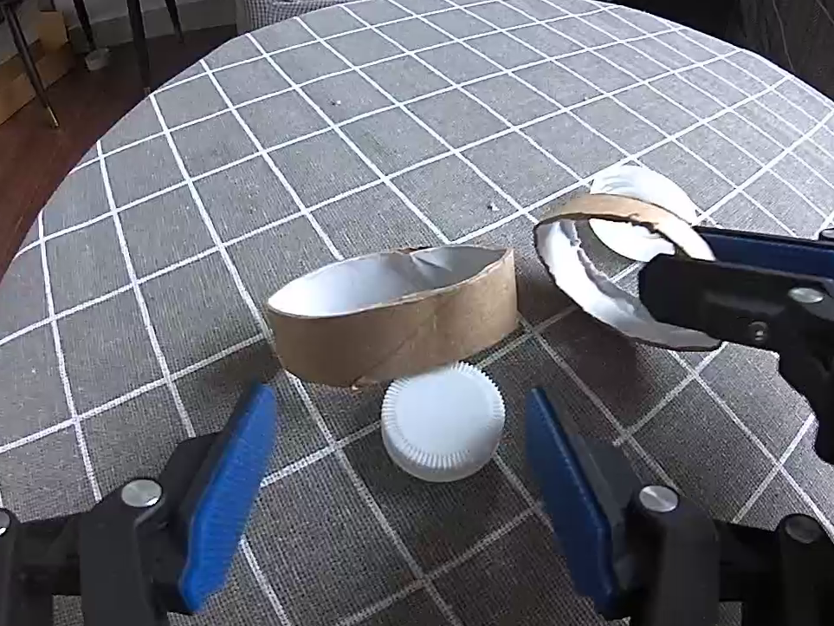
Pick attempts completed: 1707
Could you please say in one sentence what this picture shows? Black gripper fingers with blue pads reach towards a white ridged cap and cardboard rings on a grey checked cloth.
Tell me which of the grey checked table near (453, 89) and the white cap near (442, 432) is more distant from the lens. grey checked table
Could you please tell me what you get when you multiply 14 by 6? The result is 84.
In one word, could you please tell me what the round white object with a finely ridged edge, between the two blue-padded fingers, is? Cap
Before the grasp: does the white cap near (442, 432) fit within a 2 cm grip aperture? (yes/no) No
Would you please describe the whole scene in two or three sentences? A round table is covered with a grey cloth marked by white grid lines. On it are two brown cardboard rings with white insides, a white ridged cap and another round white item, with black and blue gripper parts around them. A dark reddish floor and some thin dark legs can be seen in the background.
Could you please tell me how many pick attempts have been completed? 1707 pick attempts have been completed.
